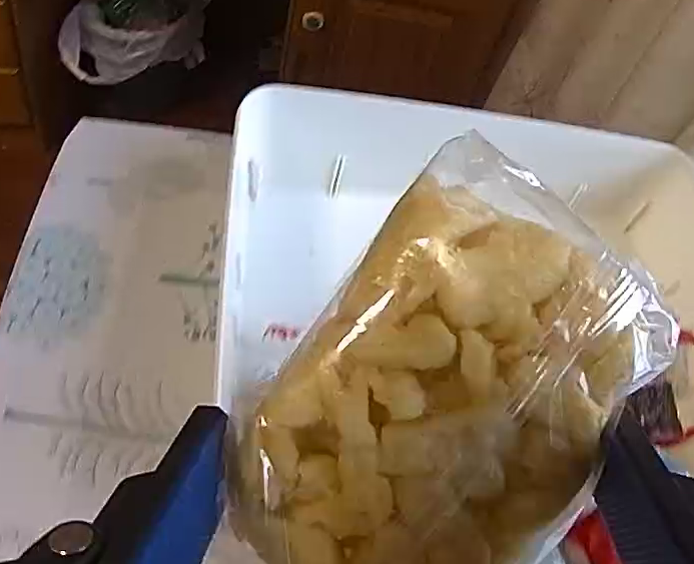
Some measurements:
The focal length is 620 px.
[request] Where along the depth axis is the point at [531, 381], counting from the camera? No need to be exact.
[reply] About 10 centimetres.
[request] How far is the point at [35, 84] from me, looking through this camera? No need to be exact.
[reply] About 104 centimetres.
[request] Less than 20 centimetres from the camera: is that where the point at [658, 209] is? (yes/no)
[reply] No.
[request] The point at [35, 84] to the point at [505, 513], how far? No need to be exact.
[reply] About 121 centimetres.
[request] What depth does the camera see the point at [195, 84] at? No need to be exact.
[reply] About 126 centimetres.
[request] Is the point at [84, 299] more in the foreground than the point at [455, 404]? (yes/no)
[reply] No.
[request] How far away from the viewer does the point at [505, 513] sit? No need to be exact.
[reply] About 10 centimetres.
